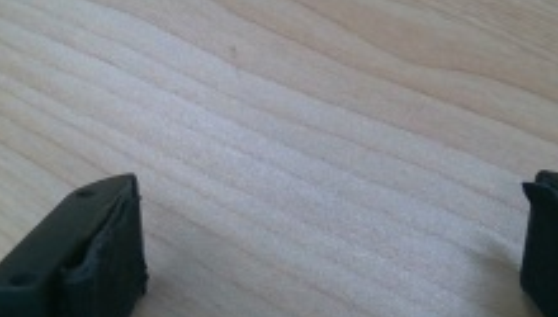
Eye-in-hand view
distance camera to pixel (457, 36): 5.3 inches
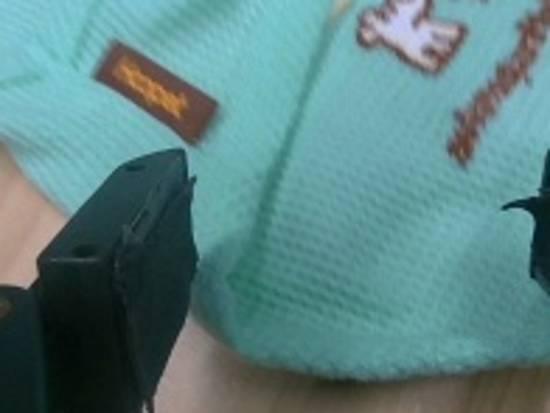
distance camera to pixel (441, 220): 4.4 inches
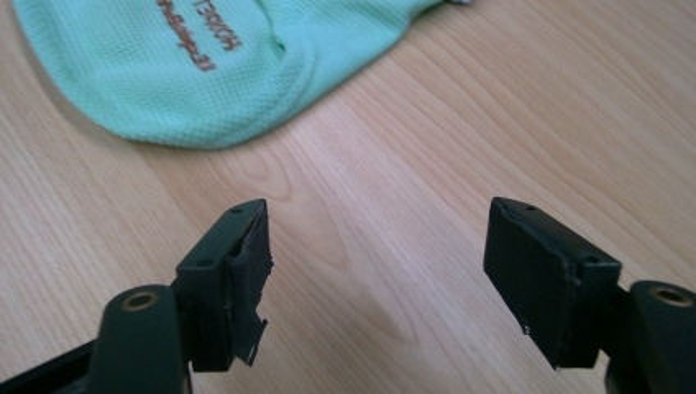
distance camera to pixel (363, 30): 7.5 inches
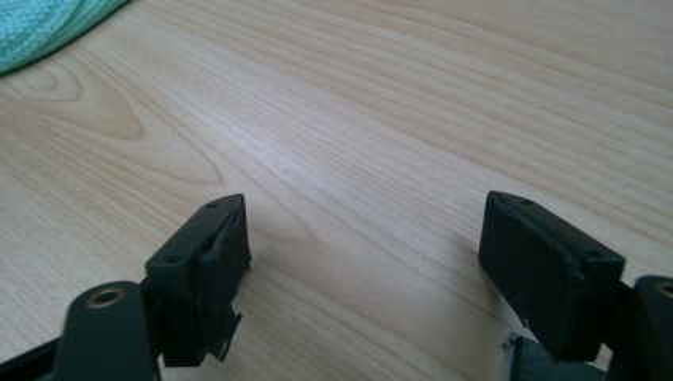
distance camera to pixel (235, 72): 5.8 inches
